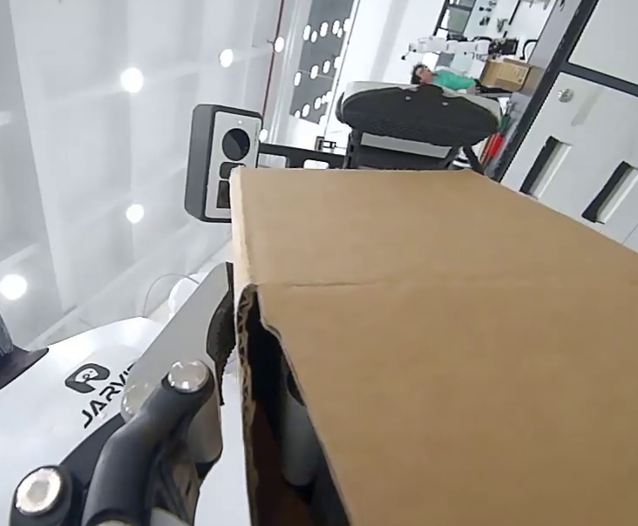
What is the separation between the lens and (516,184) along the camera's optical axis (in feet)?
3.14

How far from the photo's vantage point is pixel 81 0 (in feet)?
11.78

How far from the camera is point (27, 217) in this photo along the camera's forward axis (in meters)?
3.89

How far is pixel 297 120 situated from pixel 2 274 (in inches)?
193.29

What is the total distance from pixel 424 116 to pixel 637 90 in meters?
0.83

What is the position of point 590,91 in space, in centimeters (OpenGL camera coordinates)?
(49.7, 31.5, -80.6)

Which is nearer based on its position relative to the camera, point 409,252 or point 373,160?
point 409,252

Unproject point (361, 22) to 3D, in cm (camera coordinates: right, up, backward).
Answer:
(59.5, 356.7, -636.0)

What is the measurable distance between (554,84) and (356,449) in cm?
94.9

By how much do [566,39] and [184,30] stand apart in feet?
16.32

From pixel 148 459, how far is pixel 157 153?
17.804 ft

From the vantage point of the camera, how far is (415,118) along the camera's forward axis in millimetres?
178

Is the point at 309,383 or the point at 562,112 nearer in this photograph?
the point at 309,383

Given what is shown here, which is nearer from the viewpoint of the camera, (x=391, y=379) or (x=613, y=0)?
(x=391, y=379)

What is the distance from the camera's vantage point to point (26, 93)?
341.3 cm

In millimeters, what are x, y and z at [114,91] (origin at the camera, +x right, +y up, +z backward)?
(-2122, 1751, -4160)

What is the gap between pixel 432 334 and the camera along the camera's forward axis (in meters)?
0.08

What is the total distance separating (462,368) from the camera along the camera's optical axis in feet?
0.25

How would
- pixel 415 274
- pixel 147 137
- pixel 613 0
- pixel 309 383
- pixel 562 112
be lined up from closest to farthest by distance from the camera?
pixel 309 383, pixel 415 274, pixel 613 0, pixel 562 112, pixel 147 137

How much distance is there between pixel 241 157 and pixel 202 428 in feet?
0.62

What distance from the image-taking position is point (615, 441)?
6.6 cm

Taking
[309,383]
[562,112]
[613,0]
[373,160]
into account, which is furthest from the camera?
[562,112]

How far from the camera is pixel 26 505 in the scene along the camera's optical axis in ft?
0.20
